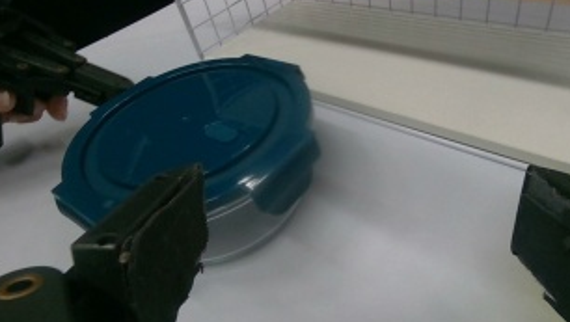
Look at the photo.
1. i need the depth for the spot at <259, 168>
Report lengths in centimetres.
Its depth is about 20 centimetres.
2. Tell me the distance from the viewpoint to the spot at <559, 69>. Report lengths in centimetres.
28 centimetres from the camera.
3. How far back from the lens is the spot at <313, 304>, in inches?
Approximately 8 inches.
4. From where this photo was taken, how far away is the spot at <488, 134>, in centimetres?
Close to 25 centimetres.
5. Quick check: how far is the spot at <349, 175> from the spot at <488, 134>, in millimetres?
About 95 millimetres.
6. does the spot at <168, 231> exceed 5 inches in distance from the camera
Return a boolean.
false
